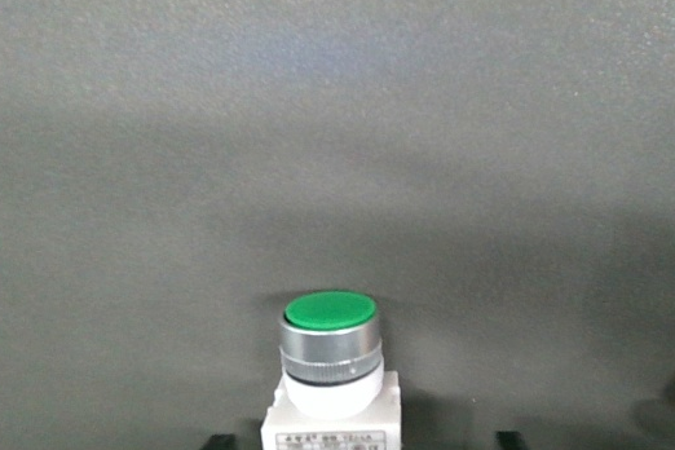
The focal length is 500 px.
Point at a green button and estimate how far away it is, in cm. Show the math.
Location: (322, 309)
Opposite edges: (286, 310), (375, 310)
Size in the image = 375 - 286 = 89 px
Physical size ≈ 2.4 cm
Distance = focal length * physical size / size in the image = 500 * 2.4 / 89 = 13.5 cm
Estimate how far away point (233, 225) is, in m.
0.141
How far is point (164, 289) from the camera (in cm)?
14.6
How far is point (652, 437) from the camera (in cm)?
16.8
